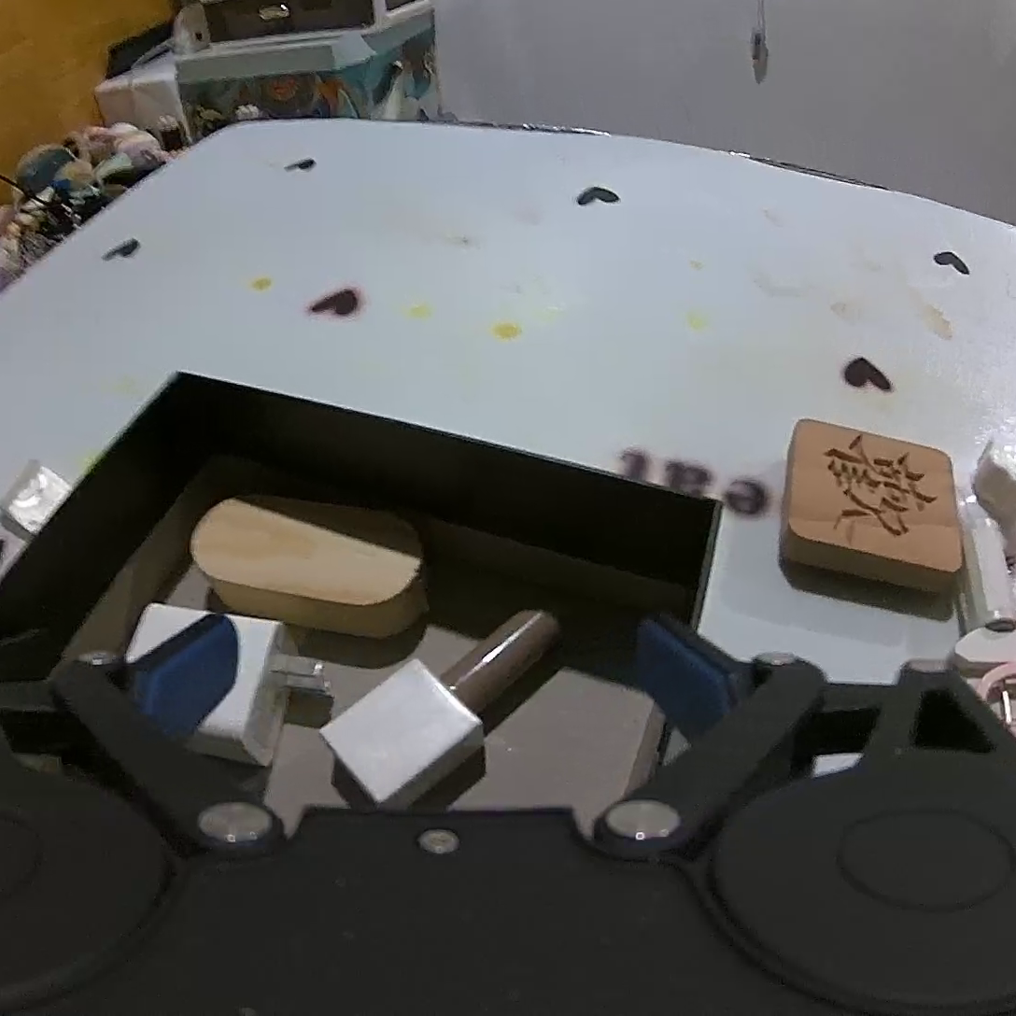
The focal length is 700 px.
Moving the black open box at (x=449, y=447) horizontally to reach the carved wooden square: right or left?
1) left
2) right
2)

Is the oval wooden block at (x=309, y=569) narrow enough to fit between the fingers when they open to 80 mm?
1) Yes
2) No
1)

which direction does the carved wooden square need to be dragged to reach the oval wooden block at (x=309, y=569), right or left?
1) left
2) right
1)

